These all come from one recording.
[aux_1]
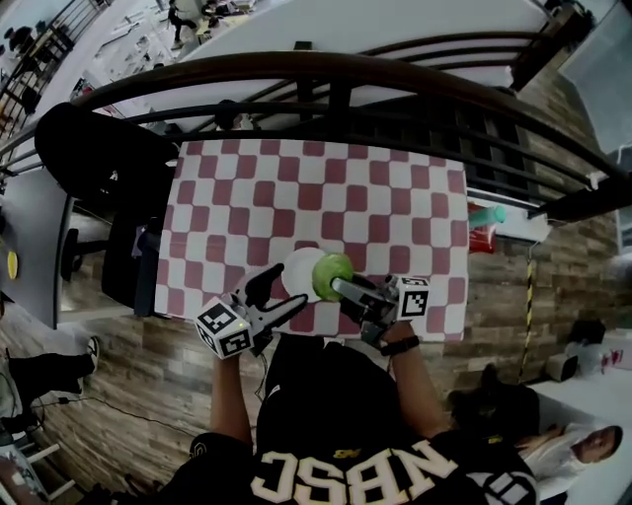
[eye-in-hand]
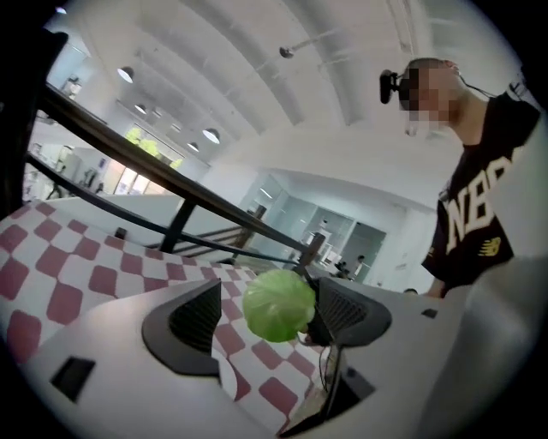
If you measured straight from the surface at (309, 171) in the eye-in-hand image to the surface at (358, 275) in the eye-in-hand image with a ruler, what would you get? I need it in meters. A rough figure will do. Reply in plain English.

The actual distance between the surface at (309, 171) in the eye-in-hand image and the surface at (358, 275) in the eye-in-hand image is close to 2.9 m.

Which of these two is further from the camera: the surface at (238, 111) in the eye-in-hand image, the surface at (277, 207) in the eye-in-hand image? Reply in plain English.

Depth comparison of the surface at (238, 111) in the eye-in-hand image and the surface at (277, 207) in the eye-in-hand image: the farther is the surface at (277, 207) in the eye-in-hand image.

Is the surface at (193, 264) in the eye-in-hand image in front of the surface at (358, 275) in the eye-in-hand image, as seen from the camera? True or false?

True

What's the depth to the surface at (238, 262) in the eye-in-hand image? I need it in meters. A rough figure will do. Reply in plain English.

The estimated depth of the surface at (238, 262) in the eye-in-hand image from the camera is 2.6 m.

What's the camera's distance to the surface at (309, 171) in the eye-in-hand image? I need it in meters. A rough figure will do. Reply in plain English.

Relative to the camera, the surface at (309, 171) in the eye-in-hand image sits at a depth of 2.2 m.

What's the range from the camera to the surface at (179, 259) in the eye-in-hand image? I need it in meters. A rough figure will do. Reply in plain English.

The distance from the camera to the surface at (179, 259) in the eye-in-hand image is 0.4 m.

